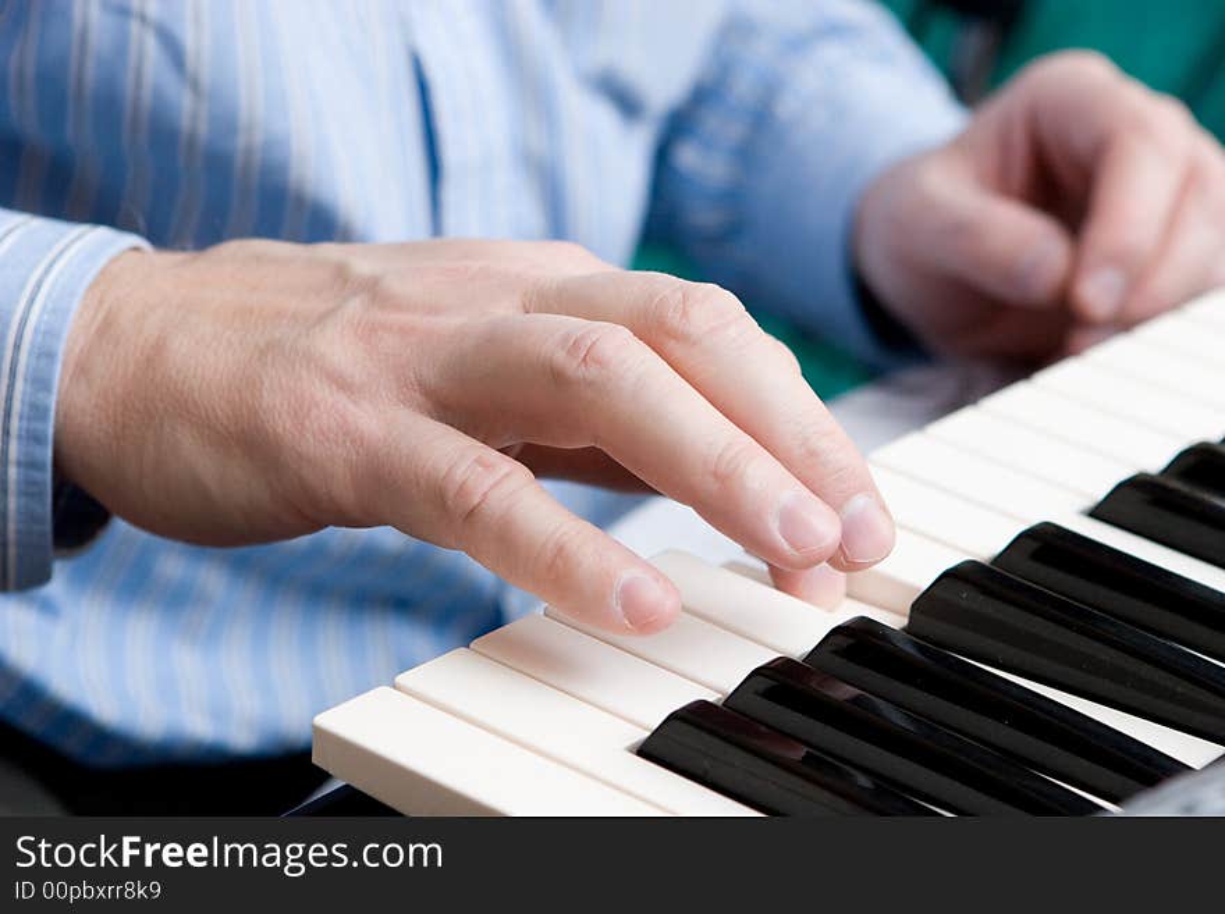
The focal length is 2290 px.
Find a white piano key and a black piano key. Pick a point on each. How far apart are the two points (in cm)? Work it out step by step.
White piano key: pixel (557, 729), depth ≈ 47.3 cm
Black piano key: pixel (991, 710), depth ≈ 48.8 cm
Gap in the image plane ≈ 9.2 cm
Depth gap = 48.8 - 47.3 = 1.5 cm
Distance = sqrt(gap in the image plane^2 + depth gap^2) = sqrt(9.2^2 + 1.5^2) = 9.3 cm
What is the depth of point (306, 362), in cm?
55.3
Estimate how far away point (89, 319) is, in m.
0.588
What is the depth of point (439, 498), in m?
0.519
